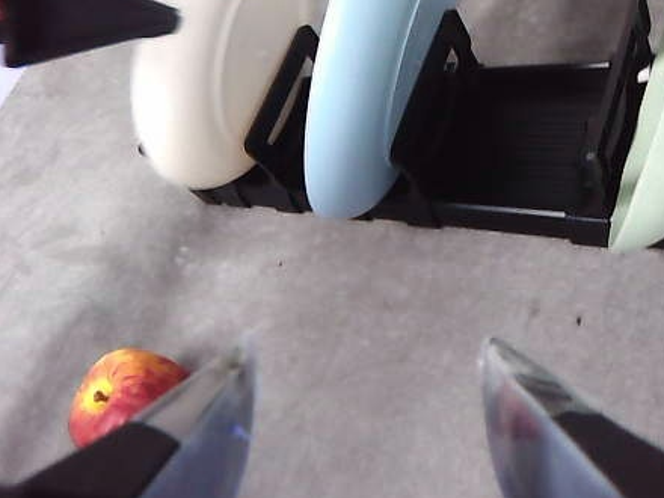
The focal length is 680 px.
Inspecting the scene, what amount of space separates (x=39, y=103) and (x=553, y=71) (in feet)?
2.07

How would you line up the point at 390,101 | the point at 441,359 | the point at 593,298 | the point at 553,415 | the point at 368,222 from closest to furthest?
the point at 553,415 → the point at 390,101 → the point at 593,298 → the point at 441,359 → the point at 368,222

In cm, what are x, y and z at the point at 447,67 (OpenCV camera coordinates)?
(7.8, -12.3, 45.3)

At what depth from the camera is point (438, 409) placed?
0.37m

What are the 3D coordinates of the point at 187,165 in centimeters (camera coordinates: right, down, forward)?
(-8.8, -5.2, 42.3)

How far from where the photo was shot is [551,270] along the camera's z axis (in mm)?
373

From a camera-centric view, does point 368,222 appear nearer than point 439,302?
No

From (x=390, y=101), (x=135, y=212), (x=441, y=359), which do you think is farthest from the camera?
(x=135, y=212)

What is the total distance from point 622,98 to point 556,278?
0.10 metres

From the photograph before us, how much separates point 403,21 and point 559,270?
0.532 feet

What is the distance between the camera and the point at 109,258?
1.977 feet

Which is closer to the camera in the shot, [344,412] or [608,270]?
[608,270]

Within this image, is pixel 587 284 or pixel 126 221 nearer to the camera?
pixel 587 284

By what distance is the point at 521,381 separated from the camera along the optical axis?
11.1 cm

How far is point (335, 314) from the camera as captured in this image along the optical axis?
0.44 metres

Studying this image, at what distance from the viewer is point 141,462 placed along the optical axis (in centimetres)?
8.7

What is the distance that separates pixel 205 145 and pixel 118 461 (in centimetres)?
34.7

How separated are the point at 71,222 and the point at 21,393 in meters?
0.17

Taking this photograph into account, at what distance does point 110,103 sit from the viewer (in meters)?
0.73

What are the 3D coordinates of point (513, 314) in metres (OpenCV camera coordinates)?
(0.101, 0.036, 0.373)

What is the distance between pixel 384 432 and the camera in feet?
1.26

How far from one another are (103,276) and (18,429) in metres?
0.13

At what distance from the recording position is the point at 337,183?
33.6 cm
